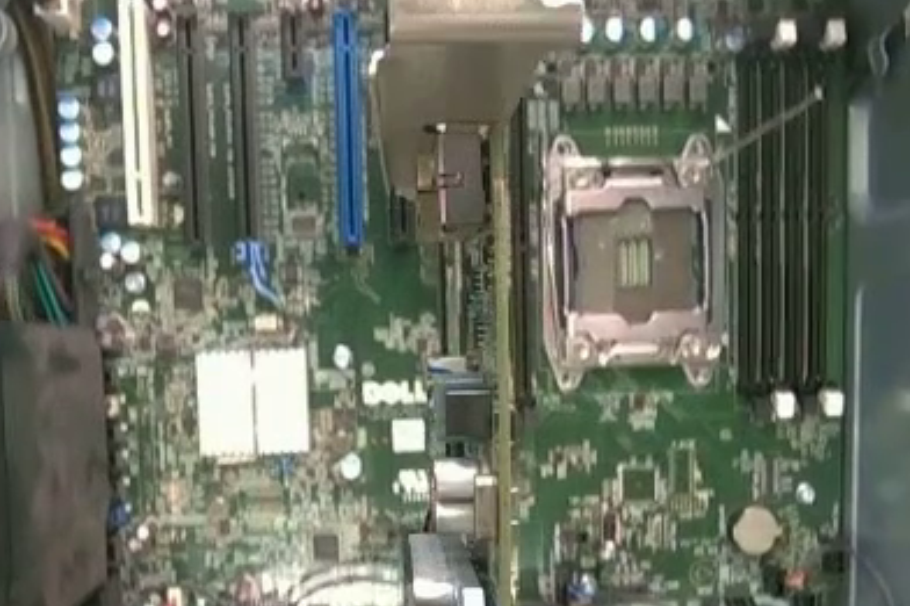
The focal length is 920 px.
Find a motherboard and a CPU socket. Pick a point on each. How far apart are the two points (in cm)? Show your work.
Motherboard: pixel (298, 347), depth: about 37.1 cm
CPU socket: pixel (632, 237), depth: about 37.4 cm
Offset in the image plane: about 14.3 cm
Depth offset = 37.4 - 37.1 = 0.3 cm
Straight-line distance = sqrt(offset in the image plane^2 + depth offset^2) = sqrt(14.3^2 + 0.3^2) = 14.3 cm
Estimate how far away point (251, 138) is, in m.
0.36
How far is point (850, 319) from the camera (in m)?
0.38
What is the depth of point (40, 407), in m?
0.28
